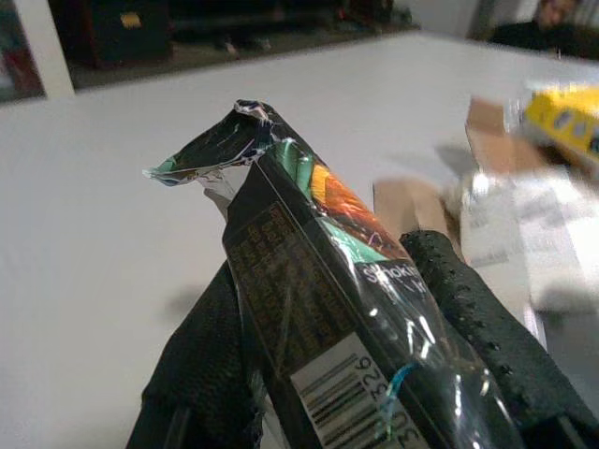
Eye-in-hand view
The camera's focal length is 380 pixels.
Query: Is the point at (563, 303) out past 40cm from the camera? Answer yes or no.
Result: no
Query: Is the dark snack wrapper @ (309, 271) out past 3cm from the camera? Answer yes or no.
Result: yes
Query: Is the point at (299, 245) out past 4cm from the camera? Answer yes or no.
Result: yes
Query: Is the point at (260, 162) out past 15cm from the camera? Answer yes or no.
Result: no
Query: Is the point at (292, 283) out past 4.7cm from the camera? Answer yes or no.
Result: yes
